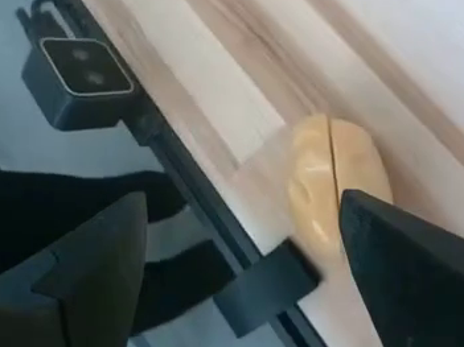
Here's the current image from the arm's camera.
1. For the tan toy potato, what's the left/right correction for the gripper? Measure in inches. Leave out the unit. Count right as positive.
1.4
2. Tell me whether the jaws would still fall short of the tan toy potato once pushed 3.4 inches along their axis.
no
